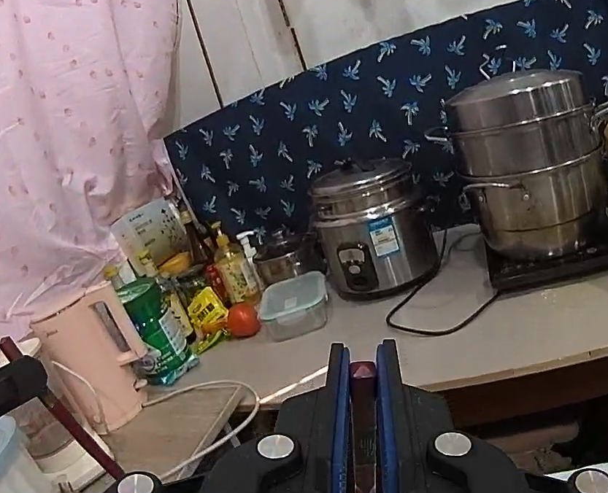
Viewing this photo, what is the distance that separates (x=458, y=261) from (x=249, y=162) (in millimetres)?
630

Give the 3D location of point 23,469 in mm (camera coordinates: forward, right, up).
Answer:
(428, -355, -267)

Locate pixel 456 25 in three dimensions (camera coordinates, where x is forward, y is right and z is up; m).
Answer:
(0.935, 0.346, 0.527)

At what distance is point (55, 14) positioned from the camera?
91.8 centimetres

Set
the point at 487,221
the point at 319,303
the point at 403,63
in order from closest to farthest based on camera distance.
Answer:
the point at 487,221 < the point at 319,303 < the point at 403,63

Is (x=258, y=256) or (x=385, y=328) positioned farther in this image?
(x=258, y=256)

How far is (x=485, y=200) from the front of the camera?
0.765 metres

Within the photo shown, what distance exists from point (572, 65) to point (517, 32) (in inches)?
6.21

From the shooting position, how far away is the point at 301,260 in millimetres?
1137

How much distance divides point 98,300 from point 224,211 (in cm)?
64.6

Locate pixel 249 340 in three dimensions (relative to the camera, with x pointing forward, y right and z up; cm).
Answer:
(97.9, -12.1, -20.6)

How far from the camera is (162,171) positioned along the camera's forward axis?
51.27 inches

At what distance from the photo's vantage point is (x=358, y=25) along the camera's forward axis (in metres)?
1.115

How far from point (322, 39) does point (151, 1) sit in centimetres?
52.3

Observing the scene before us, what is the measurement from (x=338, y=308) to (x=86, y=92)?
81.9 cm

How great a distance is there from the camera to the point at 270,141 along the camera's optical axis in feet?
3.943

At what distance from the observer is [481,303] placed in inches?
30.09

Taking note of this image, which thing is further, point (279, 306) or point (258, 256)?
point (258, 256)

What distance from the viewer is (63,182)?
971mm

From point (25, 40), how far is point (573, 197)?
1.244 m

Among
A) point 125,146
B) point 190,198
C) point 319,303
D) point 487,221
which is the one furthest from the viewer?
point 190,198

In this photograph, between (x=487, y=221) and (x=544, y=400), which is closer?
(x=544, y=400)

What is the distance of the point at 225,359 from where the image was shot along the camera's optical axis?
933 mm
